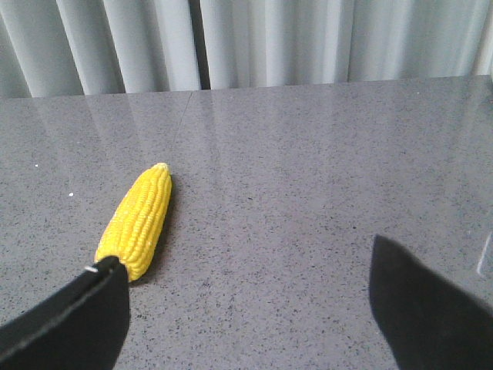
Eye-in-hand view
**Question:** In this image, how far are the gripper's fingertips from the bright yellow corn cob? Tell me briefly.
**Answer:** The bright yellow corn cob is 26.1 centimeters away.

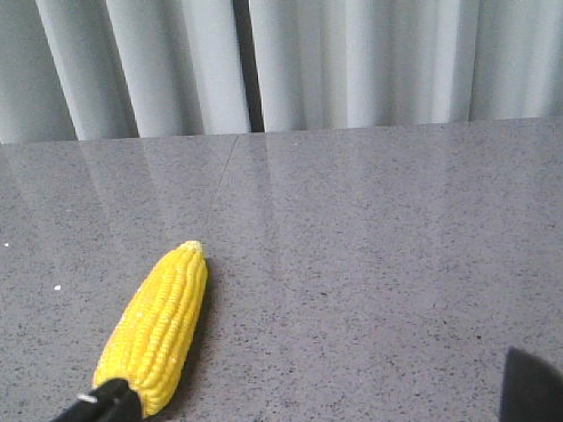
**Question:** In this image, how far are the gripper's fingertips from the bright yellow corn cob? Tell me briefly.
**Answer:** The bright yellow corn cob is 26.2 centimeters away.

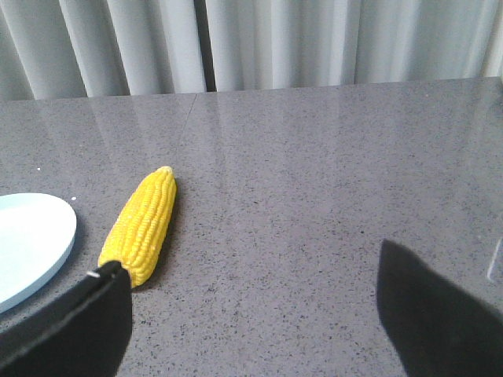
**Question:** In this image, how far are the gripper's fingertips from the bright yellow corn cob? Tell me briefly.
**Answer:** The bright yellow corn cob is 26.4 centimeters away.

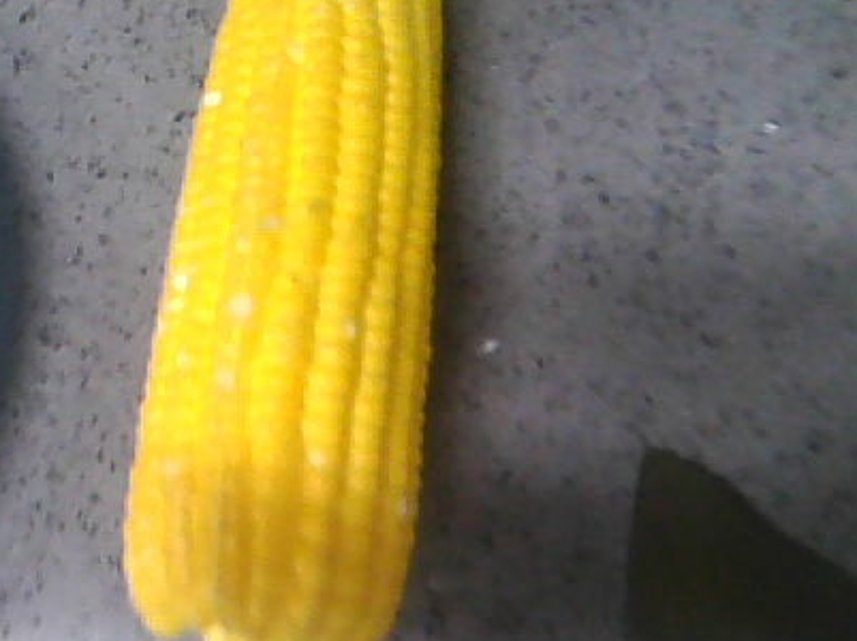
**Question:** In this image, how far are the gripper's fingertips from the bright yellow corn cob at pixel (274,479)? Tell me briefly.
**Answer:** The bright yellow corn cob is 5.5 centimeters away.

